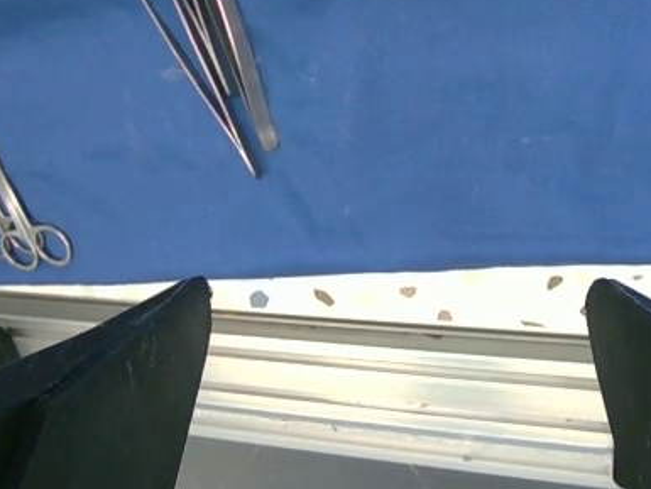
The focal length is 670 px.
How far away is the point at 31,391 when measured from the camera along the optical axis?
0.293ft

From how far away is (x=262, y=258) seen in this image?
37.3cm

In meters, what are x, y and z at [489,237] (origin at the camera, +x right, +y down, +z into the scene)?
(0.080, -0.003, 0.318)

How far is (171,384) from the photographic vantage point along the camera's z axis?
0.425 feet

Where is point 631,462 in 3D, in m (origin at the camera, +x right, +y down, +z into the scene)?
(0.056, 0.040, 0.117)

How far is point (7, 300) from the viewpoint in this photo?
482 mm

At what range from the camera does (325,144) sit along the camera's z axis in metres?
0.33

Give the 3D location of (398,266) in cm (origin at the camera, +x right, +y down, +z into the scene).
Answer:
(3.8, 1.1, 34.3)

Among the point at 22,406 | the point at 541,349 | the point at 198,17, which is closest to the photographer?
the point at 22,406

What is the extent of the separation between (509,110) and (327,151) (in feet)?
0.30

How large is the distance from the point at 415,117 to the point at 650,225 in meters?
0.12

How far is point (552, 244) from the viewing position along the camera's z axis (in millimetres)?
308

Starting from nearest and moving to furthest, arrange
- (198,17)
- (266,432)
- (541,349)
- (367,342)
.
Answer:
(198,17)
(541,349)
(367,342)
(266,432)

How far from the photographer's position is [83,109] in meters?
0.37

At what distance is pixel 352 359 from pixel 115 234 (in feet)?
0.52

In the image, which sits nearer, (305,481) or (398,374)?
(398,374)

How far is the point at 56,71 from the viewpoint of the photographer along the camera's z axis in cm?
36.6

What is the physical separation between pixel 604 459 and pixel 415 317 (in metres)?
0.14

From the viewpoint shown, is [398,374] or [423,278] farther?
[398,374]

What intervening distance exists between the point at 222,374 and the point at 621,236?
268mm

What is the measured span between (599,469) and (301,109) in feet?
0.86

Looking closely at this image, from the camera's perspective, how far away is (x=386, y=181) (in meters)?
0.33

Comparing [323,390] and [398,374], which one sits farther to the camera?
[323,390]
